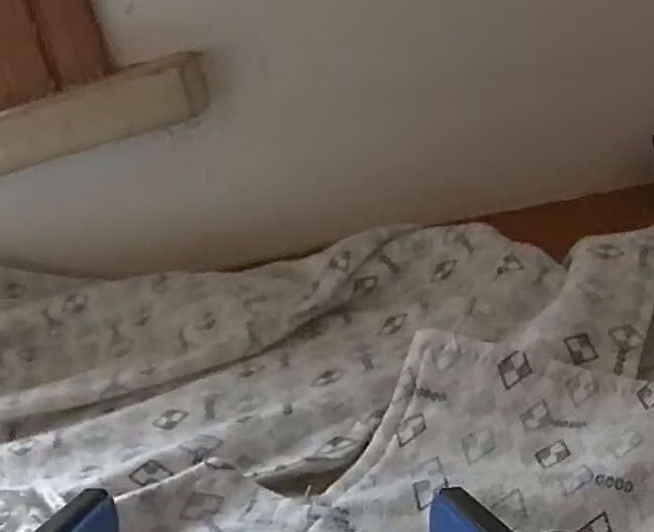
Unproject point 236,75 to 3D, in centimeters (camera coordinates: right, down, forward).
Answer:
(-4.1, -9.0, 34.3)

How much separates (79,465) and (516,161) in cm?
24.8

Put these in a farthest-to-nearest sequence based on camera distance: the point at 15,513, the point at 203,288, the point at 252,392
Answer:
the point at 203,288, the point at 252,392, the point at 15,513

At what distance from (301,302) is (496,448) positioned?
122 millimetres

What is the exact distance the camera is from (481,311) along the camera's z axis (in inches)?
9.89

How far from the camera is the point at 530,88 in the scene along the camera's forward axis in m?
0.35

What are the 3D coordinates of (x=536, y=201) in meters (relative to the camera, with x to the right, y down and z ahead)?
(0.106, -0.033, 0.368)

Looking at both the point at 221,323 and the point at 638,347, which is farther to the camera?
the point at 221,323

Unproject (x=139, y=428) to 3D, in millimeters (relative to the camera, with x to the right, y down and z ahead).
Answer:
(-63, 55, 244)

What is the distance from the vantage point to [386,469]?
0.642 feet

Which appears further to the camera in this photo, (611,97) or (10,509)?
(611,97)

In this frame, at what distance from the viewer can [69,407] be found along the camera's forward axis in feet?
0.87

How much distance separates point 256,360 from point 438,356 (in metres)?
0.08

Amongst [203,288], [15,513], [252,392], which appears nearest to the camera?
[15,513]

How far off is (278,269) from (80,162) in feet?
0.39

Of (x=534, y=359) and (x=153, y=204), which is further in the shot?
(x=153, y=204)

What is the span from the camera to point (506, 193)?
1.203ft

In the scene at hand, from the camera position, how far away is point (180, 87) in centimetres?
31.4

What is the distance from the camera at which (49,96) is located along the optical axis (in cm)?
33.1

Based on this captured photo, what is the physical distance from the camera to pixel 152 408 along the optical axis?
0.831 ft

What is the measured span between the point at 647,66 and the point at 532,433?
0.23 m

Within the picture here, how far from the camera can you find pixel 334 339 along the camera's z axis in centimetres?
27.3
